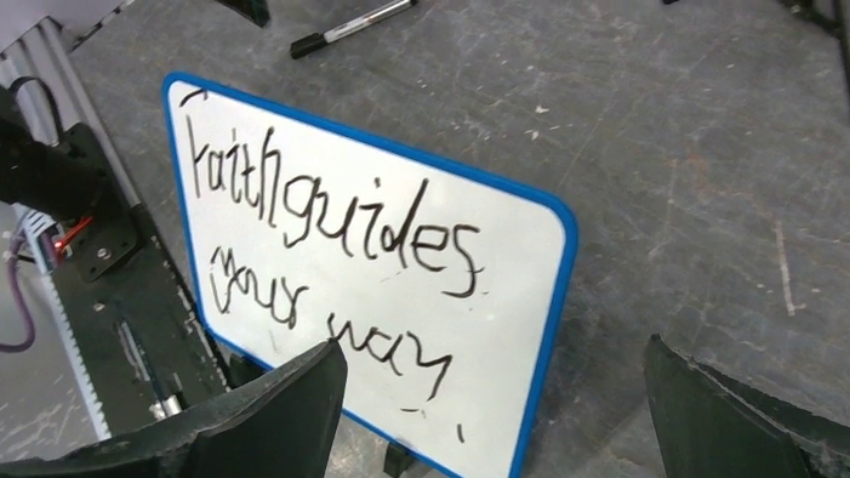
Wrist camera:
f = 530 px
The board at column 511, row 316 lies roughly 0.127 metres from the fingertips.
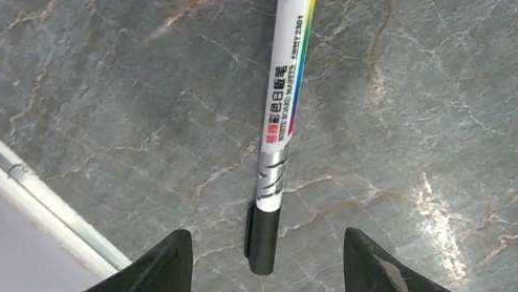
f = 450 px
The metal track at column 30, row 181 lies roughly 0.112 metres from the fingertips.
